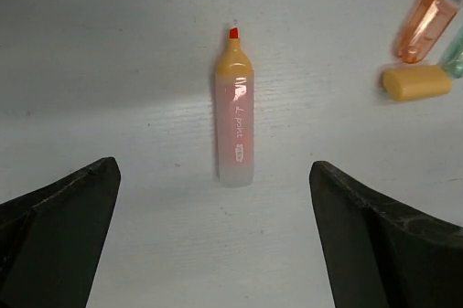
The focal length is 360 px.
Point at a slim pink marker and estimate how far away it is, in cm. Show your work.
Position in the image: (235, 75)
Opposite edges: (216, 107), (253, 107)
Apparent size = 253 − 216 = 37 px
Actual size ≈ 2.3 cm
Distance = focal length × actual size / apparent size = 360 × 2.3 / 37 = 22.4 cm
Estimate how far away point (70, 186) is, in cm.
10.8
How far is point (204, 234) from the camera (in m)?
0.27
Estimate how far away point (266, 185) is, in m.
0.26
